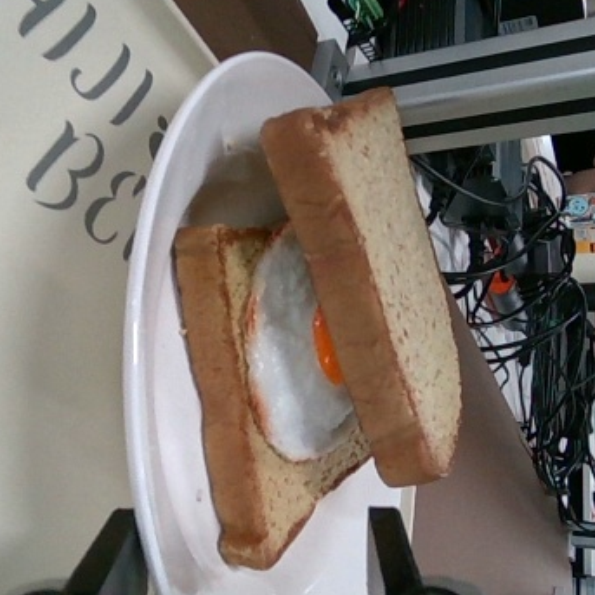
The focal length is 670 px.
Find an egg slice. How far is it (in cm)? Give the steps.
Pixel: (302, 401)
Edges: (257, 265), (318, 455)
Apparent size = √((318 − 257)² + (455 − 265)²) = 200 px
Actual size ≈ 6.7 cm
Distance from the camera = focal length × actual size / apparent size = 670 × 6.7 / 200 = 22.4 cm
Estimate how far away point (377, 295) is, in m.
0.202
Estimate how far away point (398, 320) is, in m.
0.217
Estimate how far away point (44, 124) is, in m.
0.183
